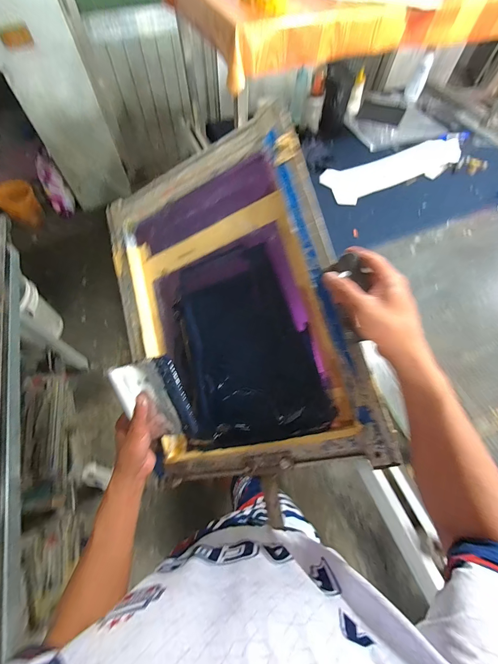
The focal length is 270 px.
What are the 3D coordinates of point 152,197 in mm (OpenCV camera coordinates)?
(-185, -259, 512)

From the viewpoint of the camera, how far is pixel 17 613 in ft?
2.203

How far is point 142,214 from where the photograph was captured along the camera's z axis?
0.528m

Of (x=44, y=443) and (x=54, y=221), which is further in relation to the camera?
(x=54, y=221)

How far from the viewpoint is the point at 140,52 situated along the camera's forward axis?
4.323 feet

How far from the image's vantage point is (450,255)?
0.785 m

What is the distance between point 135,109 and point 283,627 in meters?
2.074

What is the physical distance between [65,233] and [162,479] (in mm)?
1925

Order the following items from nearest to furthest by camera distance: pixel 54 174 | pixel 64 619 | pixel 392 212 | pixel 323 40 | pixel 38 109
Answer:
pixel 64 619 → pixel 323 40 → pixel 392 212 → pixel 38 109 → pixel 54 174

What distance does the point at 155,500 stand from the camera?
44.92 inches

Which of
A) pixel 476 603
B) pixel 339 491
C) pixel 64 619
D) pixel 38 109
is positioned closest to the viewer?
pixel 476 603

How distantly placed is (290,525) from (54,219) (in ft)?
6.860

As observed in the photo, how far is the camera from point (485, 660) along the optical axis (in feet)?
0.591

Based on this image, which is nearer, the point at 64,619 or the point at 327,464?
the point at 64,619

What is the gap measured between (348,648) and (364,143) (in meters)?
1.336

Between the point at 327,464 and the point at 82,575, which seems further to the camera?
the point at 327,464

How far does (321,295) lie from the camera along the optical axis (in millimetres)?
374

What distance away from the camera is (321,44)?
621 millimetres

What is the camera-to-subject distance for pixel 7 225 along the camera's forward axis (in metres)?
0.776

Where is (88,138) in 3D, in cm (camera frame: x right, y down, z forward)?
(-89.8, -108.8, 148.6)

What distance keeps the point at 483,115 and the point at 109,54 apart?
5.670 ft

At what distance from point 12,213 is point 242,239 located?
1.795 m

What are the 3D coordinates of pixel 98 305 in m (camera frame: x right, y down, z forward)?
(-0.847, -0.151, 1.512)
